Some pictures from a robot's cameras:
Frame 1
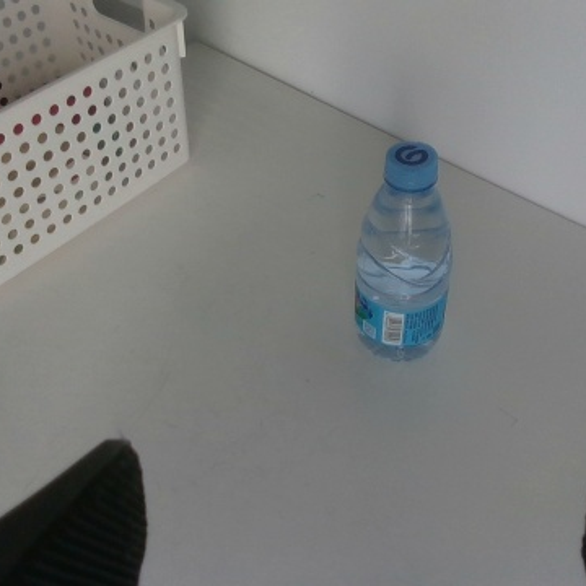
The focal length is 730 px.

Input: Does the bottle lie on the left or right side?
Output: Right.
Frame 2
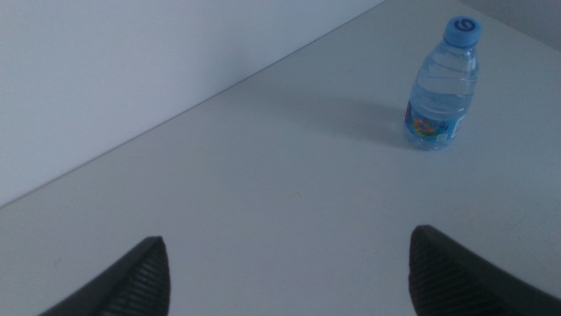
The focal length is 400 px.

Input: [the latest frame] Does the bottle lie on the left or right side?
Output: Right.
